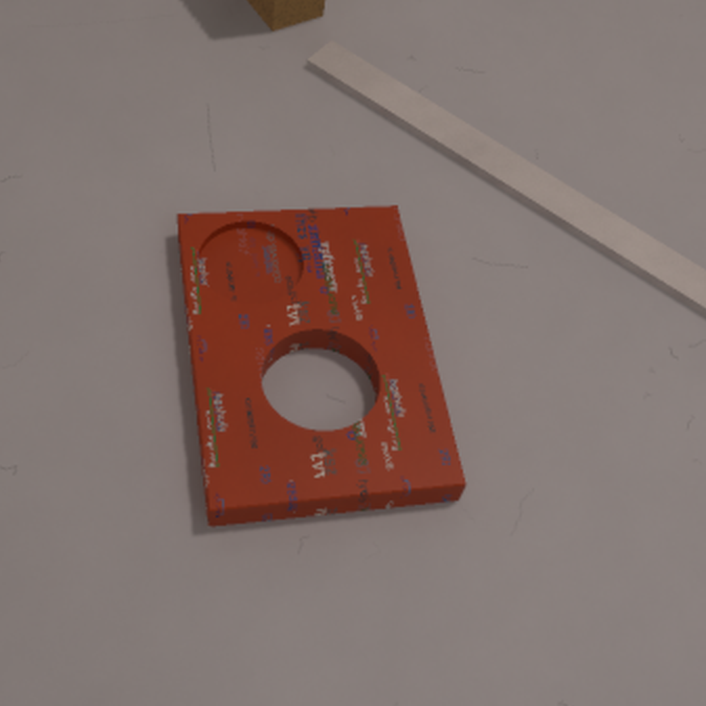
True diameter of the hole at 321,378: 0.041 meters
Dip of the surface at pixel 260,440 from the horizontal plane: 0 degrees
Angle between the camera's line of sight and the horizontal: 56 degrees
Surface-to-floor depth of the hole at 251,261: 0.004 meters
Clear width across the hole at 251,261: 0.038 meters
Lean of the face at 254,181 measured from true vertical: 90 degrees
